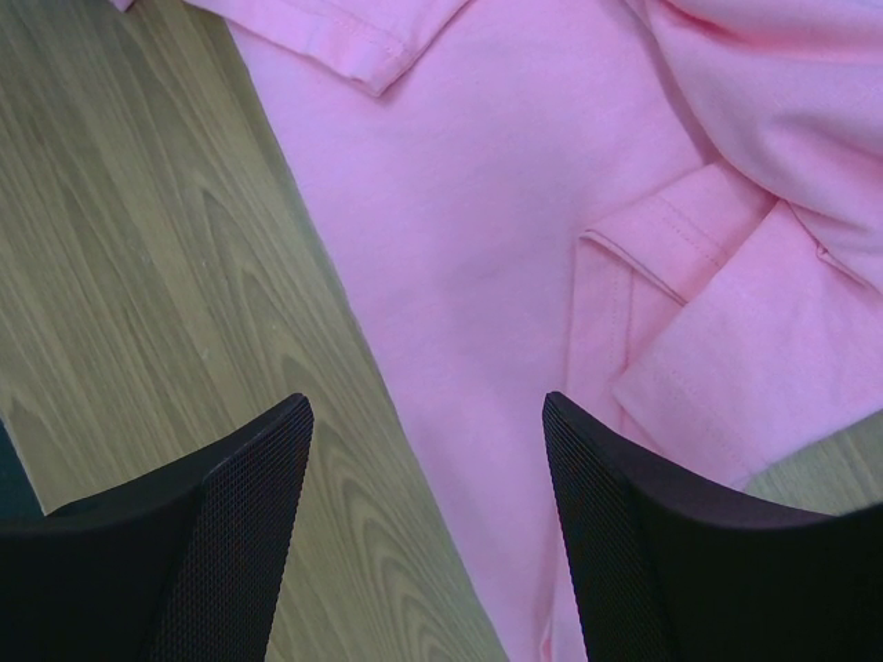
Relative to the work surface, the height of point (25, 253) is 0 mm.
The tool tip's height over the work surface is 91 mm.
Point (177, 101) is 0 mm above the work surface.
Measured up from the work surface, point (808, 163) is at 23 mm.
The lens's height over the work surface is 231 mm.
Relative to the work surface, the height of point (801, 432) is 21 mm.
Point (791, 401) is 21 mm above the work surface.
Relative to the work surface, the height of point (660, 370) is 18 mm.
